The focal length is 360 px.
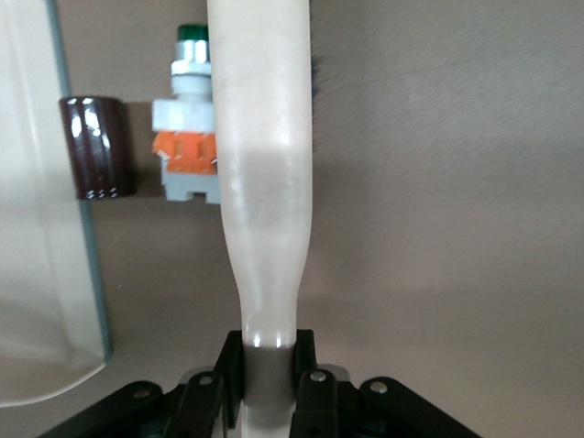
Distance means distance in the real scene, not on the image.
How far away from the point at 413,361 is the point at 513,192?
0.11 m

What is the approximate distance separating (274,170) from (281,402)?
92mm

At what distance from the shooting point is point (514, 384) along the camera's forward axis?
204mm

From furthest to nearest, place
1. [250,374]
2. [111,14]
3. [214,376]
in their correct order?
1. [111,14]
2. [250,374]
3. [214,376]

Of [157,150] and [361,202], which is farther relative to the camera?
[361,202]

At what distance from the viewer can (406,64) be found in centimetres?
17.6

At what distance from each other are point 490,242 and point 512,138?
0.179 ft

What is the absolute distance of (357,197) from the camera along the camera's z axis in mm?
192

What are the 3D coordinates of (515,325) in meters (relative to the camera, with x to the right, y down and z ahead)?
(0.126, 0.060, 0.197)

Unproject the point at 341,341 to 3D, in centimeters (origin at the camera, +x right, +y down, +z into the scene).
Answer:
(2.9, 7.3, 21.0)

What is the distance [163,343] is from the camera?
0.22 meters

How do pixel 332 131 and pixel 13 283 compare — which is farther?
pixel 13 283

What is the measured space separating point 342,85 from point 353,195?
57 millimetres

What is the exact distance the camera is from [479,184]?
0.18m

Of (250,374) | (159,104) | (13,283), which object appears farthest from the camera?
(13,283)

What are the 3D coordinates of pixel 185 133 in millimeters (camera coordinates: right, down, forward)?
(-50, -40, 166)

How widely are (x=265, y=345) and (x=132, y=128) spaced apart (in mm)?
140

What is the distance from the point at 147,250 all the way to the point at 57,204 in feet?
0.19

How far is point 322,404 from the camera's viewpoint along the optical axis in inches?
3.85

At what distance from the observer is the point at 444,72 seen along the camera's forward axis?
0.17 metres

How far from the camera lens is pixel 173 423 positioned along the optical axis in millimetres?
89

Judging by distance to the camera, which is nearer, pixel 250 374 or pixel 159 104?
pixel 250 374

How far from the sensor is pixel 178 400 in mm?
113
